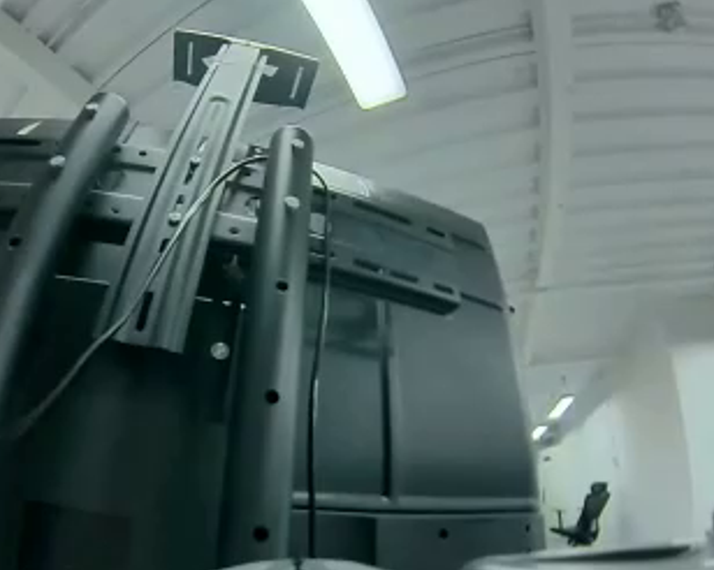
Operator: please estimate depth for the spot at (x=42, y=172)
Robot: 9.6 in
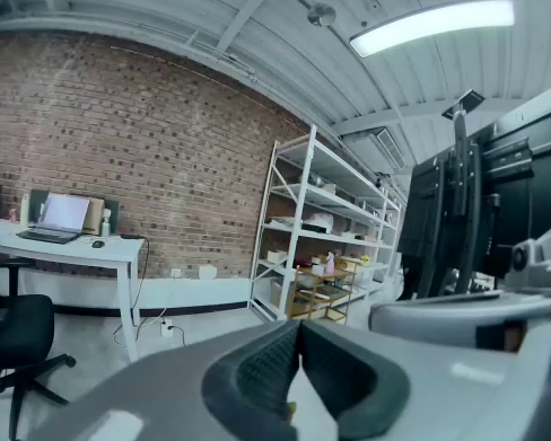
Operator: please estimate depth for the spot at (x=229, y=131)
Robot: 65.5 in
